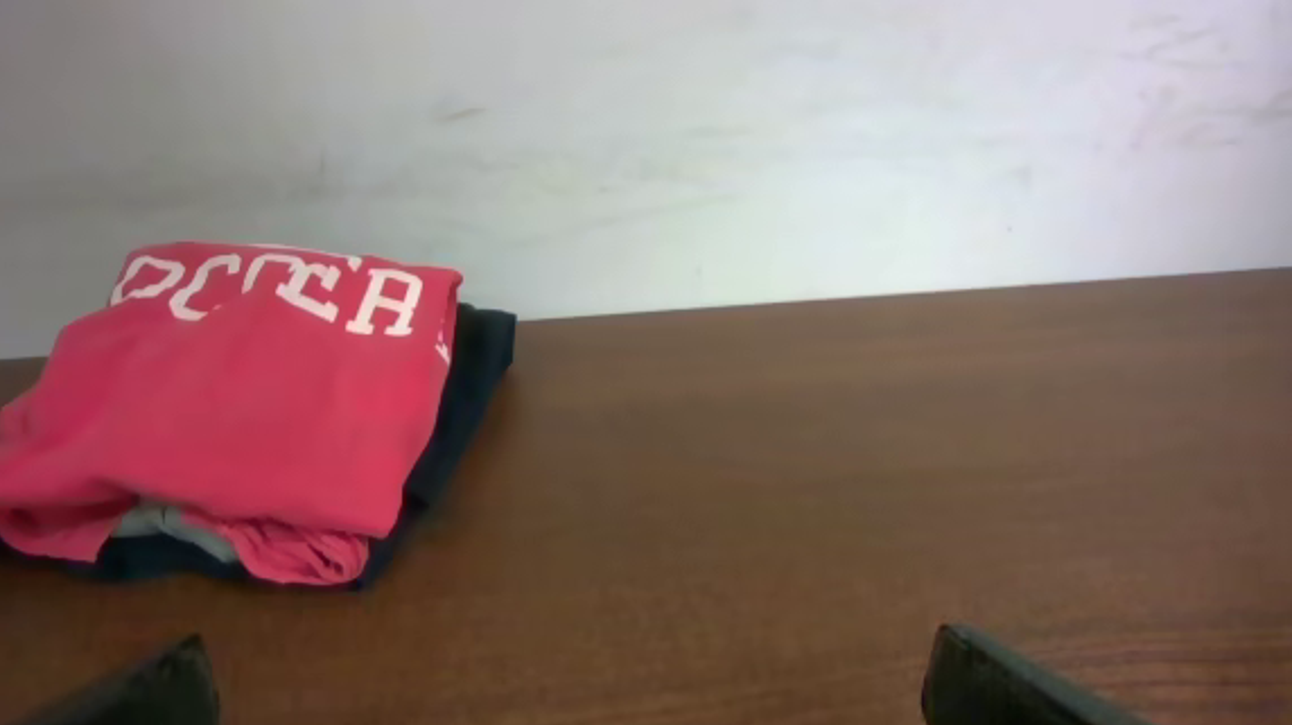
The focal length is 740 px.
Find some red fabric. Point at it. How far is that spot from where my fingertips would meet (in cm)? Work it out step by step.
Where the fingertips would meet: pixel (567, 668), depth: about 9.5 cm
Red fabric: pixel (229, 403), depth: about 34.2 cm
Forward = object depth - fingertip depth = 34.2 - 9.5 = 24.7 cm
Right of the fingertips: about -16.1 cm
Down from the fingertips: about -3.6 cm
Total distance = sqrt(forward^2 + right^2 + down^2) = sqrt(24.7^2 + (-16.1)^2 + (-3.6)^2) = 29.7 cm
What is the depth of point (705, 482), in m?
0.418
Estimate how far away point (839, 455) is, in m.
0.435
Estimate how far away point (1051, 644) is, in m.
0.306
